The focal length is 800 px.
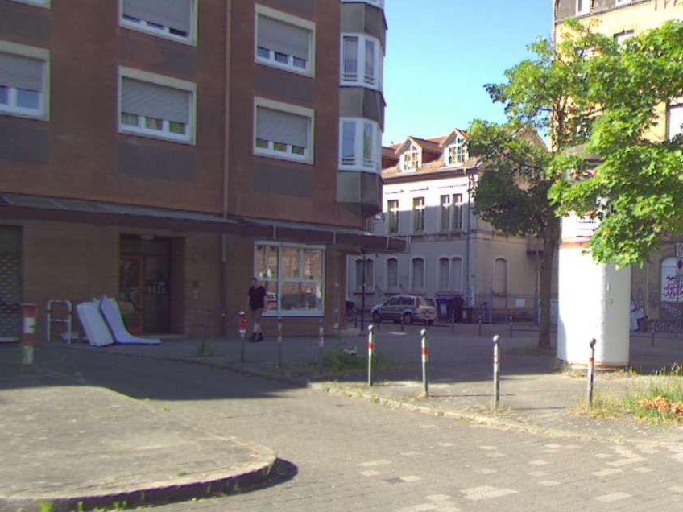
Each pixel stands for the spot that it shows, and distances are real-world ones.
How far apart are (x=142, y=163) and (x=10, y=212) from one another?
164 inches

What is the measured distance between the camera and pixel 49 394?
1075 cm

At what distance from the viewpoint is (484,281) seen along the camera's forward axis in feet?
144

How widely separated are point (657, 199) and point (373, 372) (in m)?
5.33

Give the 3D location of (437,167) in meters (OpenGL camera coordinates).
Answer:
(5.55, 4.87, -45.87)

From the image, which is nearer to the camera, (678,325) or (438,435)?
(438,435)

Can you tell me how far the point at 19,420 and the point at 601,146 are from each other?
810cm

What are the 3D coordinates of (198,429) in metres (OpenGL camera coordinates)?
(-1.39, -1.69, -8.36)

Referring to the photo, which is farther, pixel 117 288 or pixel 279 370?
pixel 117 288

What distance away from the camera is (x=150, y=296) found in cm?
2434

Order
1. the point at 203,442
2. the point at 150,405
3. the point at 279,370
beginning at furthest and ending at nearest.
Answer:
the point at 279,370
the point at 150,405
the point at 203,442

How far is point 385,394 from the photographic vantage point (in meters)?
11.3

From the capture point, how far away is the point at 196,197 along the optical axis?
24139 millimetres

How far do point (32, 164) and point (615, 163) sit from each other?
16.3 meters

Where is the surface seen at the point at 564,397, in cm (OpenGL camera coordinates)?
(310, -190, -1080)

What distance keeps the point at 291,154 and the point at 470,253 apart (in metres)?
19.9

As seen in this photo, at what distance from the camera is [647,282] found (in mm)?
35225

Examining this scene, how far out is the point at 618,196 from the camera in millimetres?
9977

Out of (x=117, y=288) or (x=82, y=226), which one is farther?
(x=117, y=288)

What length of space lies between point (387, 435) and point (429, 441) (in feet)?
1.89

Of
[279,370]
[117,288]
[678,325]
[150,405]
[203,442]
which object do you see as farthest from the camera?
[678,325]

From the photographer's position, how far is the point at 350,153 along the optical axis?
27.1 metres

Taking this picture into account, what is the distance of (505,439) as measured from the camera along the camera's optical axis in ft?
27.4
